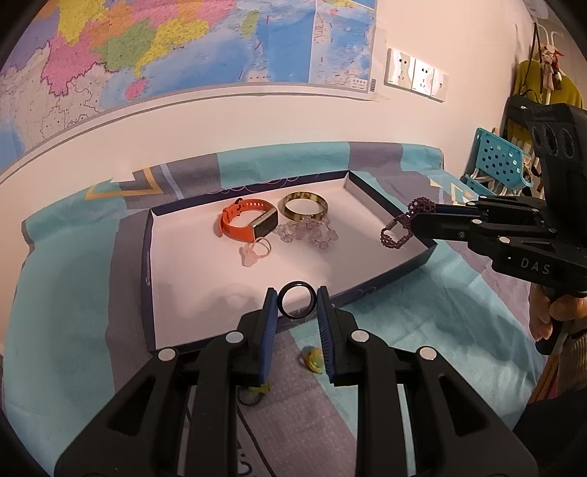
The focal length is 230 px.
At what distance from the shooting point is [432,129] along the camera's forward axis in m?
0.50

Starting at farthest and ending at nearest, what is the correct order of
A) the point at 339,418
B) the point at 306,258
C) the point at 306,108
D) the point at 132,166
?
the point at 306,108, the point at 132,166, the point at 306,258, the point at 339,418

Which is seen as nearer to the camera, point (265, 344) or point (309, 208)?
point (265, 344)

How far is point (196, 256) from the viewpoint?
0.22 meters

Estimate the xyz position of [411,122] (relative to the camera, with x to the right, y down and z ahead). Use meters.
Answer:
(0.292, -0.287, 0.459)

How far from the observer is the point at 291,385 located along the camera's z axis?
140mm

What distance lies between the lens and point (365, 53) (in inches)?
12.12

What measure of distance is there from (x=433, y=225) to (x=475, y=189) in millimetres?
871

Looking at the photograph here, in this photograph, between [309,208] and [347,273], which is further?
[309,208]

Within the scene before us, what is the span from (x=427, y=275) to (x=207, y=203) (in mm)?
283

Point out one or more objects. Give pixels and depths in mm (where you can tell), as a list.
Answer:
- black ring (296, 299)
- tray (389, 206): 284 mm

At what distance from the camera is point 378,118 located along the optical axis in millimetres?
418

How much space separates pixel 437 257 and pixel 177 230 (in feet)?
1.09

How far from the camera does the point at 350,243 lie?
10.19 inches

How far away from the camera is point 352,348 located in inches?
2.88

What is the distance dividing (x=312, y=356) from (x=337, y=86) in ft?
1.36

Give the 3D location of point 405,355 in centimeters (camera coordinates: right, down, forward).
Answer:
(4.2, 4.6, 7.1)

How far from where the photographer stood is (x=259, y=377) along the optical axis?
66mm
